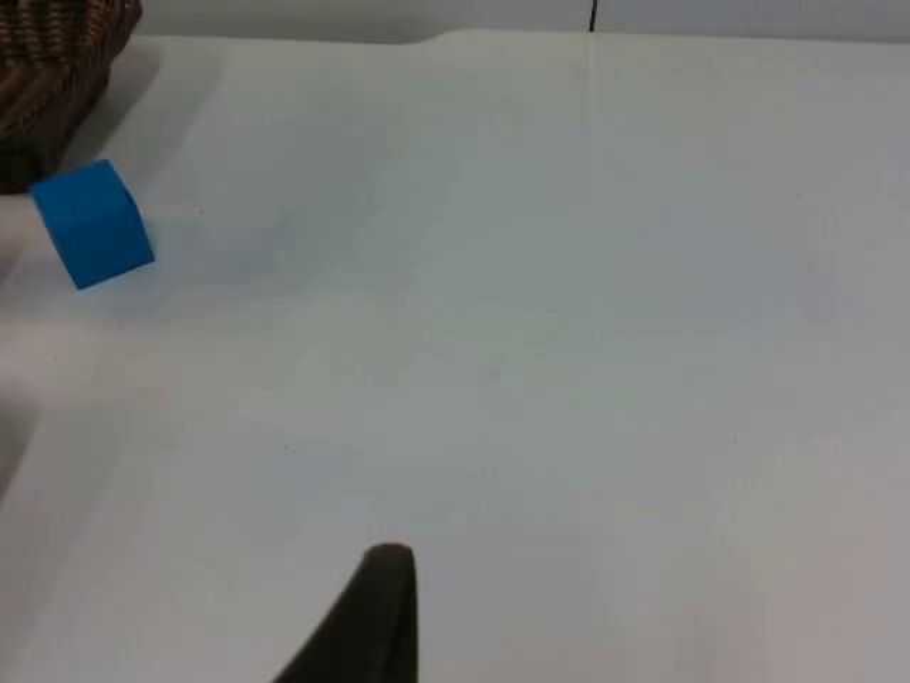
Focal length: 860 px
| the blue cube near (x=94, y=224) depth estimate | 0.509 m |
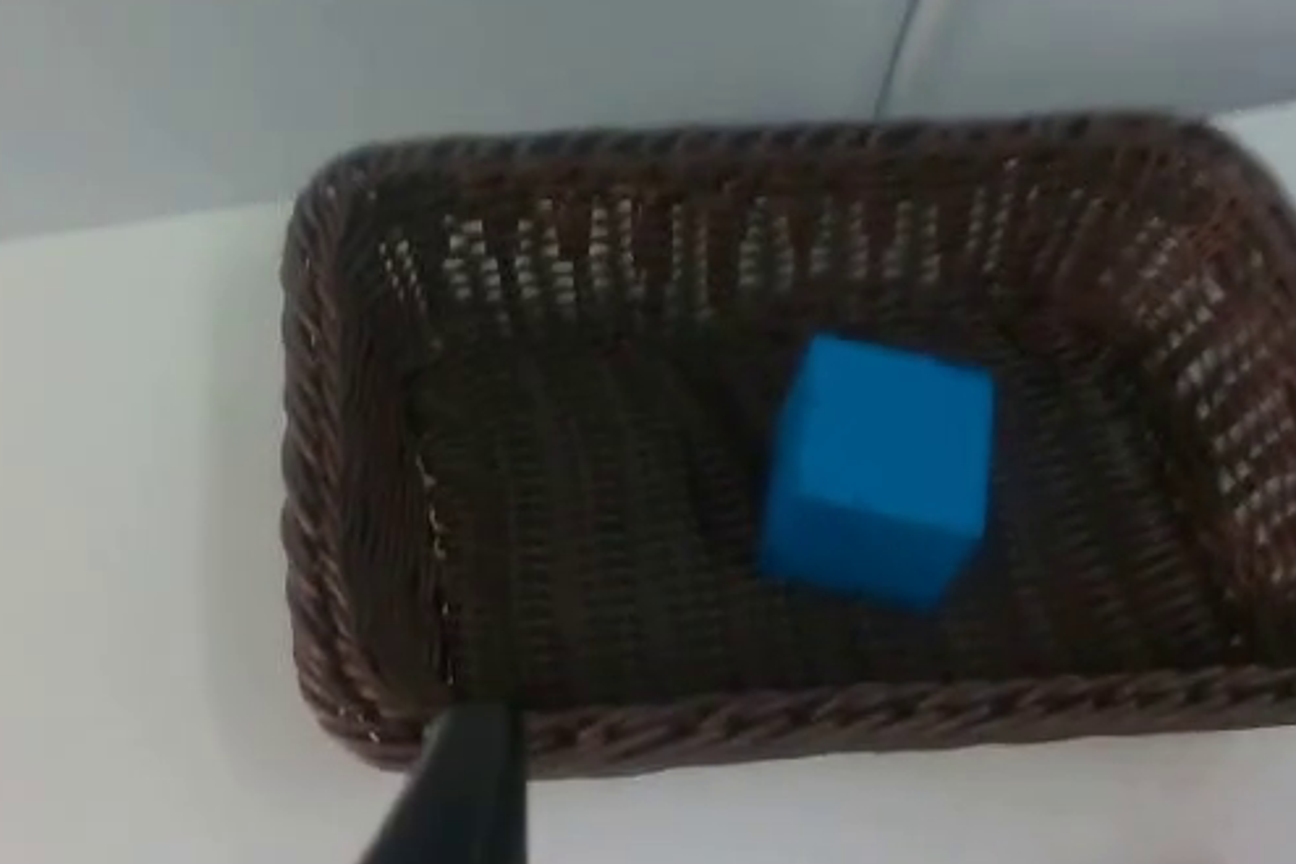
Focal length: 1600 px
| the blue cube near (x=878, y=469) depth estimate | 0.411 m |
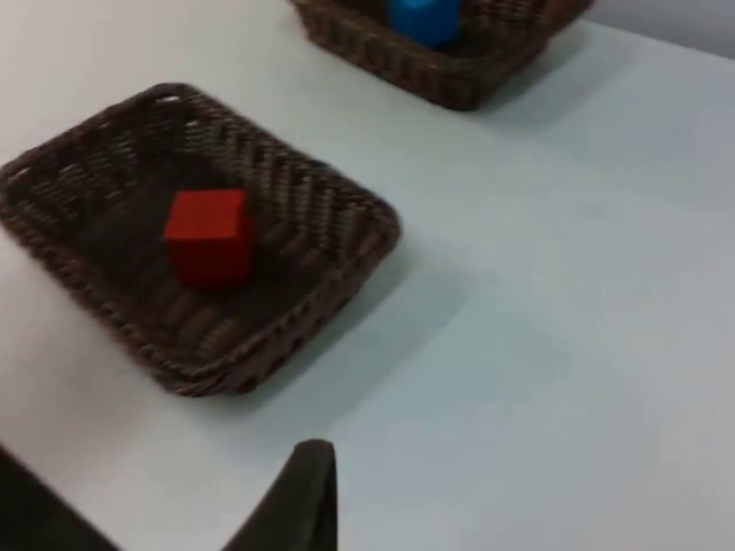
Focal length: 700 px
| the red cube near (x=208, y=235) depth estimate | 0.480 m |
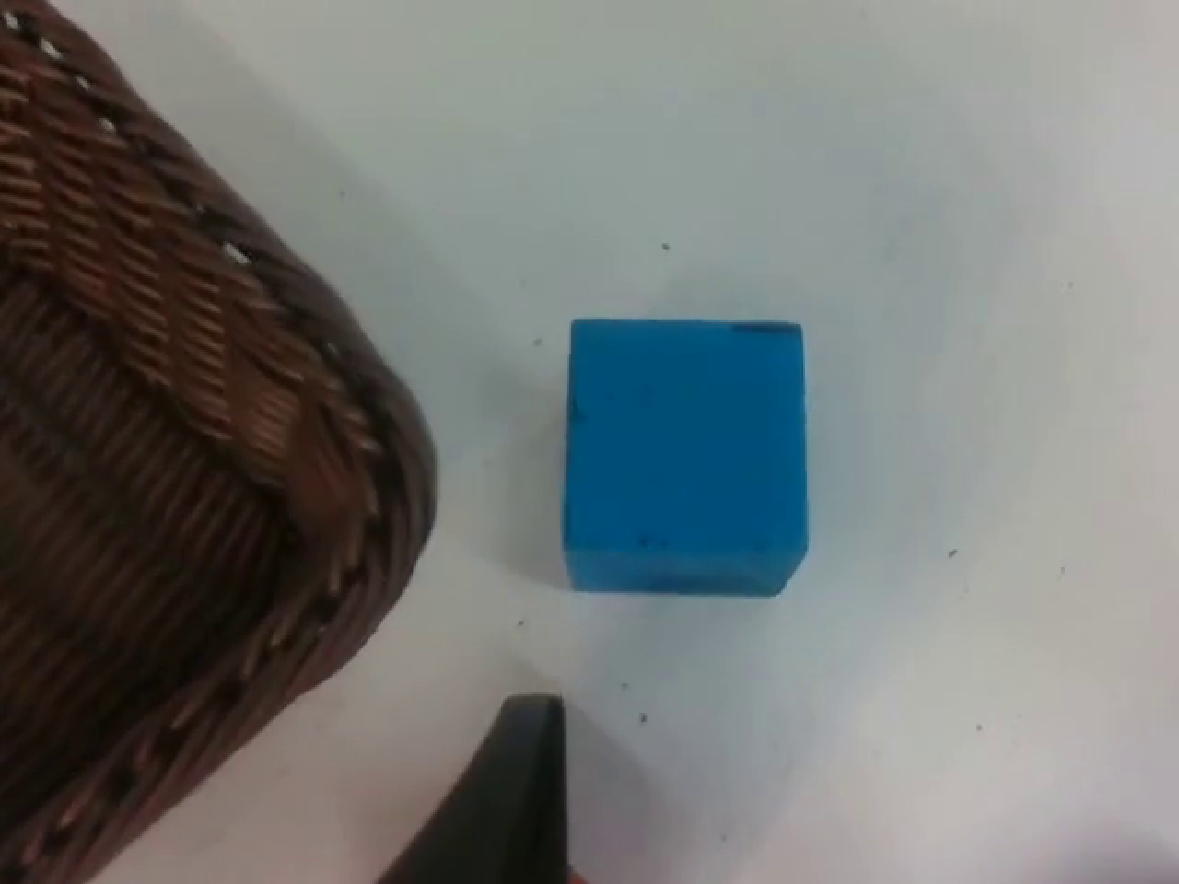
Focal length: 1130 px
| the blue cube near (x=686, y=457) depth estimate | 0.224 m |
